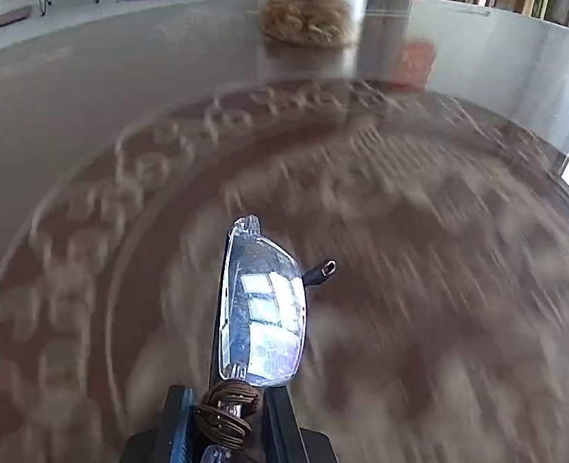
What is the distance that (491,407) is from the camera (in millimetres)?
126

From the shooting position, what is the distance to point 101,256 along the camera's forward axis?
0.152 meters

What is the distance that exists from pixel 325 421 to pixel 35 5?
2.786 meters

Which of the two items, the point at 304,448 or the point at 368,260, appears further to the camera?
the point at 368,260

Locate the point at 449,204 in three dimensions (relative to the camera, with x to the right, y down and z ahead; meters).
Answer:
(0.079, -0.014, 0.190)

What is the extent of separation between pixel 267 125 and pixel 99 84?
0.118 m

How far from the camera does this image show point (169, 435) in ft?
0.272

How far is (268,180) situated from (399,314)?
0.082 m

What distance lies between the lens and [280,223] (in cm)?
17.0

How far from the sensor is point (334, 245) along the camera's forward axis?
0.543 feet

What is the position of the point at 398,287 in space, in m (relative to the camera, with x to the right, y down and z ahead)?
(0.044, 0.020, 0.156)

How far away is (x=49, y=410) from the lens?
110 mm

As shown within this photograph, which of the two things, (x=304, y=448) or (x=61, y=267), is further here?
(x=61, y=267)

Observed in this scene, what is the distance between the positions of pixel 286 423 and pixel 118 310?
3.07 inches

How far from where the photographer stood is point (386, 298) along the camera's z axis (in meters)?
0.151

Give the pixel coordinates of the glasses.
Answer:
[261, 311]

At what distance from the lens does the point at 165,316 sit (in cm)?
13.8

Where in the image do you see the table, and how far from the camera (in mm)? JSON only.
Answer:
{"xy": [474, 298], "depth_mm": 156}

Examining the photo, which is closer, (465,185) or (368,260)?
(368,260)
